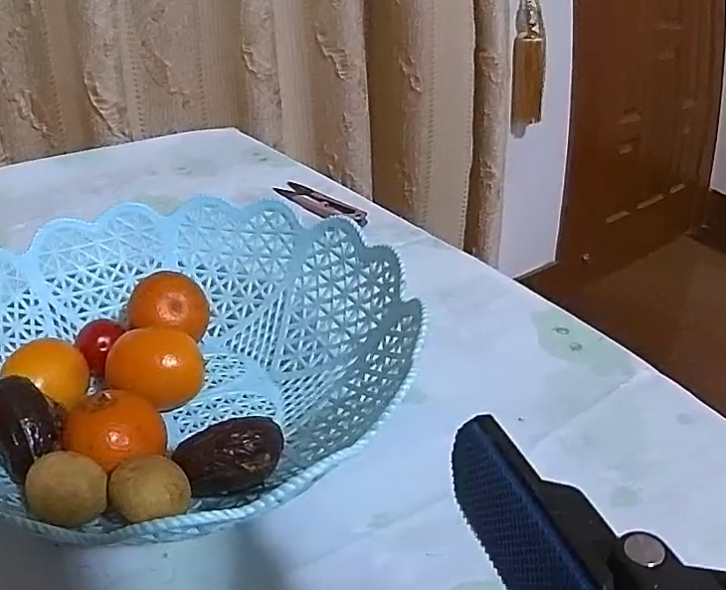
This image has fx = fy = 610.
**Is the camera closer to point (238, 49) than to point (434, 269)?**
No.

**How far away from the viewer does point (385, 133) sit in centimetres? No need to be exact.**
Around 97cm.

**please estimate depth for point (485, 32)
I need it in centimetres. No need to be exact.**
Roughly 92cm from the viewpoint.

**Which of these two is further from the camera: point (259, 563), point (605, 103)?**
It would be point (605, 103).

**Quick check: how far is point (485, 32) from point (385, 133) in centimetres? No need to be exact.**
The distance is about 24cm.

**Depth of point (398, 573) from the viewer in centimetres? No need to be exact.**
19cm from the camera.

